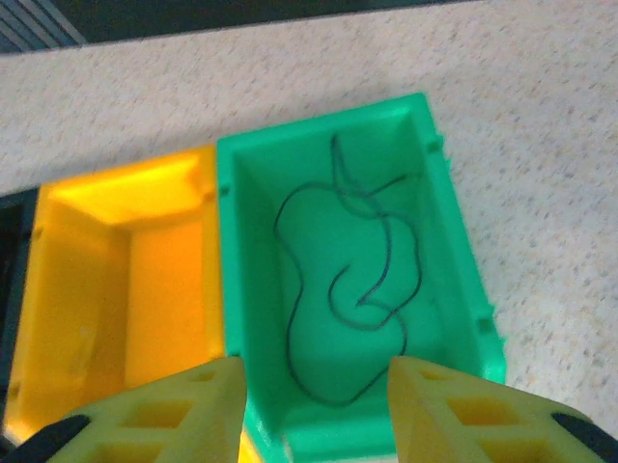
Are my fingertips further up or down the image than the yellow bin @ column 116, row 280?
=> down
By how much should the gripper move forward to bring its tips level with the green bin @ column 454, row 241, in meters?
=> roughly 0.086 m
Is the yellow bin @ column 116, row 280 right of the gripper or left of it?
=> left
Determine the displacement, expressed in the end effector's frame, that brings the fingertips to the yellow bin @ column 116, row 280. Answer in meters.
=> 0.144 m to the left, 0.079 m down, 0.163 m forward
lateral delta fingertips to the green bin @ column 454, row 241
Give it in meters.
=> 0.064 m to the right
